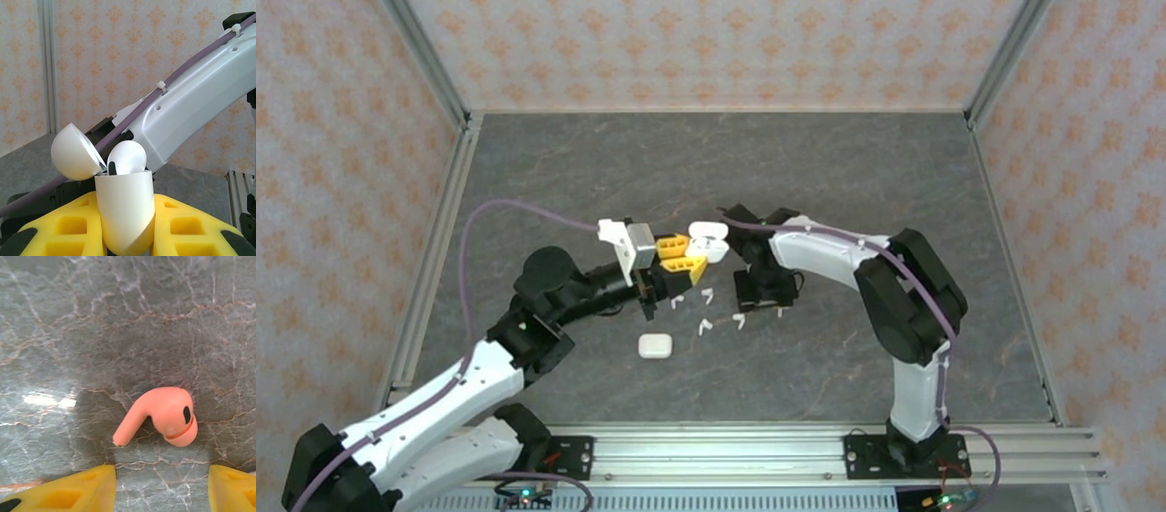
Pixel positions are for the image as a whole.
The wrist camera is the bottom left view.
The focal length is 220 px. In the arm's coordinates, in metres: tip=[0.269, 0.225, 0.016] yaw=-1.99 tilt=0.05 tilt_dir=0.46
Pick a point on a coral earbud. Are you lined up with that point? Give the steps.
Coral earbud: pixel (161, 415)
Going straight down, the gripper lands at: (162, 471)
Gap right in the image ≈ 0.000 m
Gap up in the image ≈ 0.035 m
Image right, in the arm's axes = (cos(yaw), sin(yaw)) = (cos(-1.99), sin(-1.99)) = (-0.407, -0.913)
Image up, in the arm's axes = (-sin(yaw), cos(yaw)) = (0.913, -0.407)
Move = gap right × image right + gap up × image up = 0.000 × (-0.407, -0.913) + 0.035 × (0.913, -0.407) = (0.032, -0.014) m
Goal = tip + move = (0.269, 0.225) + (0.032, -0.014) = (0.301, 0.211) m
Length of the move = √(0.032² + (-0.014)²) = 0.035 m
Lined up (within 0.02 m)? 0.035 ≥ 0.02, so no
